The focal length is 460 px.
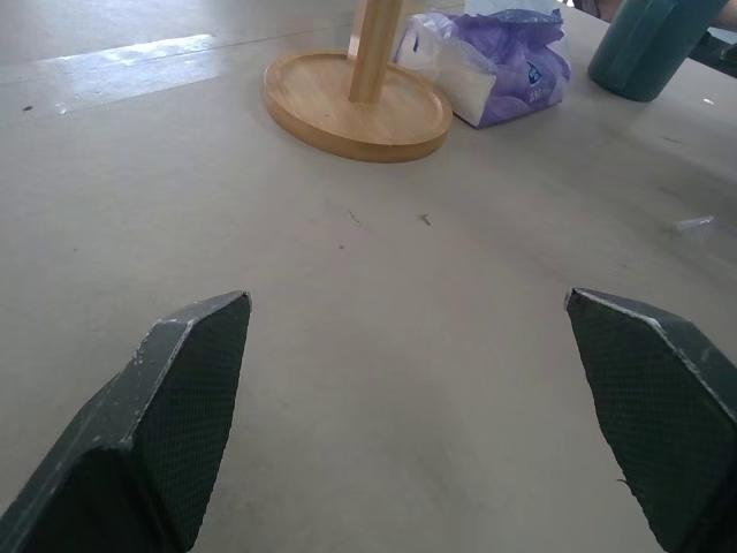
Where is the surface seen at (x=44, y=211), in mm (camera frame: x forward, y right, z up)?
(179, -131, 27)

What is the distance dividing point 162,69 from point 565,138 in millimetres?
282

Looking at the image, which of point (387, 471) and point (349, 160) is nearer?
point (387, 471)

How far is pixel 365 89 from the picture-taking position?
0.275m

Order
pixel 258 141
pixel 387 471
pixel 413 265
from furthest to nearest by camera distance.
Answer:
pixel 258 141 → pixel 413 265 → pixel 387 471

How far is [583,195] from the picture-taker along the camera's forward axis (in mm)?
283

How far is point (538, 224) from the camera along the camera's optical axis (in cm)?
25.0

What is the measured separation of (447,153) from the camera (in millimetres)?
284

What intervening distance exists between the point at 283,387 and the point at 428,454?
5.1cm

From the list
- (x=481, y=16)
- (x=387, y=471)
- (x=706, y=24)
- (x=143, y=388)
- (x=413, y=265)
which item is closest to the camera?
(x=143, y=388)

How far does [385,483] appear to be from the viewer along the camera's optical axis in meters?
0.133

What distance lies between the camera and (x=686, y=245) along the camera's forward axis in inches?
10.55

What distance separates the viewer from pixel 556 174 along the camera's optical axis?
295 millimetres

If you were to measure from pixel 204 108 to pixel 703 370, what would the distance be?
26.6 cm

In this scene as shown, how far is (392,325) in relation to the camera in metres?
0.177

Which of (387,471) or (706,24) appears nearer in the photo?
(387,471)

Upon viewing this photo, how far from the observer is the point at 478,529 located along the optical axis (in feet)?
0.421

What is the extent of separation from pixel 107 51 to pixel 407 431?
292mm

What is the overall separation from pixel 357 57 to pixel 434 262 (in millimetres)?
138

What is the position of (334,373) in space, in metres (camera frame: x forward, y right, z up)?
(0.156, -0.012, -0.033)

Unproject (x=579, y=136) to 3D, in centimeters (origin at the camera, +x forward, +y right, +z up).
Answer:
(34.4, 16.1, 11.0)

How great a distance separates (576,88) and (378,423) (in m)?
0.398

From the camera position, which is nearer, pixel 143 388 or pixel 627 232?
pixel 143 388
